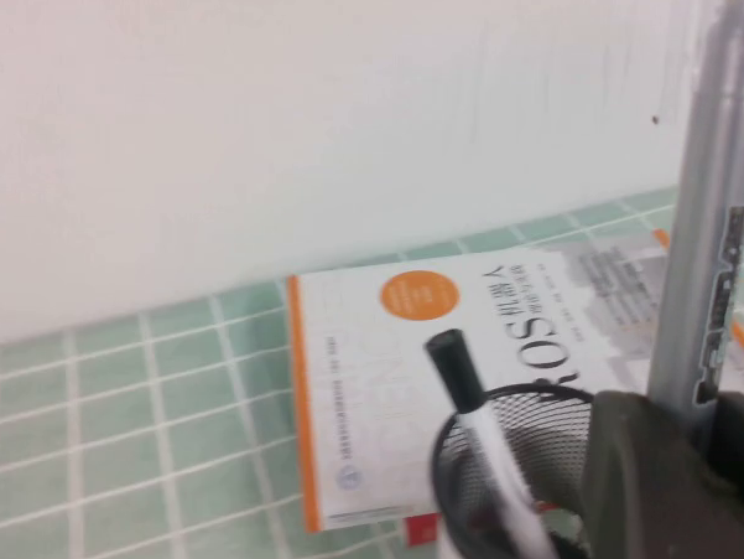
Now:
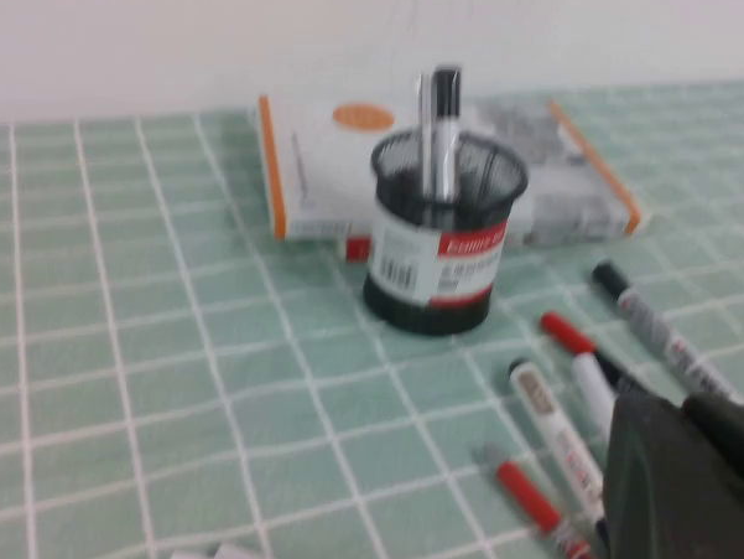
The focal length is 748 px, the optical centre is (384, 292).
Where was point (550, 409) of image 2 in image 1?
out of view
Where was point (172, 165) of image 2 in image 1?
[183, 388]
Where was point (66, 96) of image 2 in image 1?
[51, 309]
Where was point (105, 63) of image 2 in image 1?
[93, 267]
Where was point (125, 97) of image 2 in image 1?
[124, 298]
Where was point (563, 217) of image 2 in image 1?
hidden
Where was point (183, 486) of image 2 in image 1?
out of view
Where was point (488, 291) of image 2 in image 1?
out of view
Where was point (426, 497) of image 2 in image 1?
out of view
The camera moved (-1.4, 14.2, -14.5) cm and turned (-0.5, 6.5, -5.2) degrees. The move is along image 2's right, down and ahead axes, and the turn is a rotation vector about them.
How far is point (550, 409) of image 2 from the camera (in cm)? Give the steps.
Match in image 1: out of view, so can't triangulate
Depth ~ 40.5 cm
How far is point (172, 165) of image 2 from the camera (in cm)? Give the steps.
Match in image 1: (183, 388)
Lens distortion: small
With the camera's turn undone = (183, 388) rotated by (0.5, -6.5, 5.2) degrees = (81, 362)
Parallax in y = 362 - 165 = 197 px
Pixels from centre = 362 - 292 = 70 px
Depth = (focal length * move down - pixels from centre * move ahead) / parallax = (748 * 14.2 - 70 * (-14.5)) / 197 = (10621.6 - (-1015)) / 197 = 11636.6 / 197 = 59.1 cm
